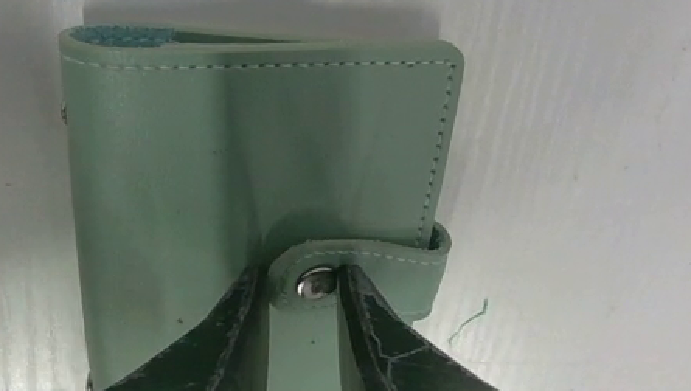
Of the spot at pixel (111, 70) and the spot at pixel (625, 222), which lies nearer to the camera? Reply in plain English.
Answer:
It's the spot at pixel (111, 70).
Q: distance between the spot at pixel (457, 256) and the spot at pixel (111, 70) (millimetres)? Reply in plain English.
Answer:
I'd say 97 millimeters.
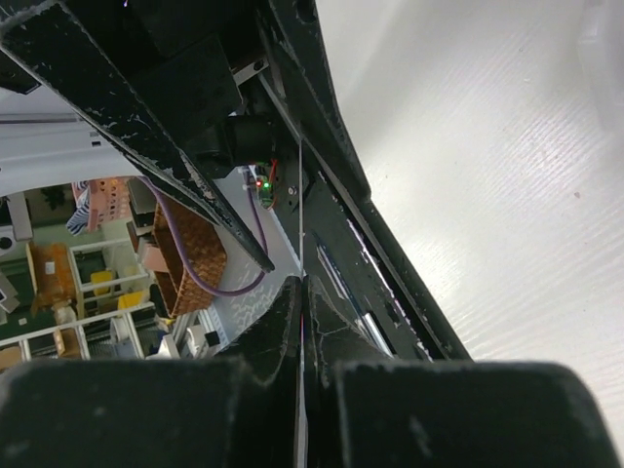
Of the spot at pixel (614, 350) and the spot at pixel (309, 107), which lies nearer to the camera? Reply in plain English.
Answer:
It's the spot at pixel (309, 107).
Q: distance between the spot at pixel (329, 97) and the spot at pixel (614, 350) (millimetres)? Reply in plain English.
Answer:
I'd say 248 millimeters.
